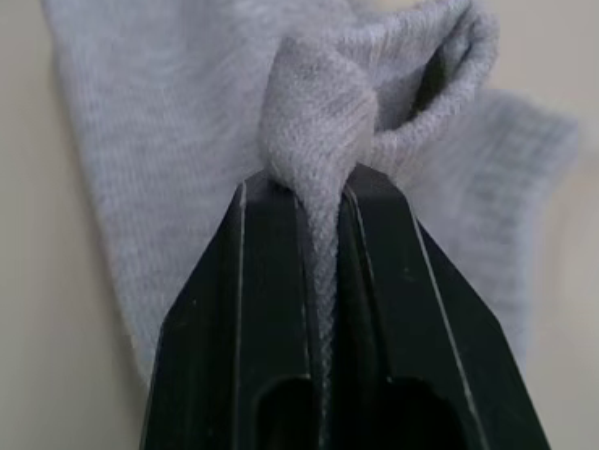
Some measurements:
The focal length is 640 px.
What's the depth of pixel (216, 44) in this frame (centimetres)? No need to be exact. About 12 cm.
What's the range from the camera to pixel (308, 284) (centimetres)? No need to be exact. Estimated at 7 cm.
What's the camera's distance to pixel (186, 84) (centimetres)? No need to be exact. 13 cm.
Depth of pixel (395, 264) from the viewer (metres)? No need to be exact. 0.07 m from the camera.
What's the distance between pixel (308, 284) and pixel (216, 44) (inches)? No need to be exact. About 3 in apart.
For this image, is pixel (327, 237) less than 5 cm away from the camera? no
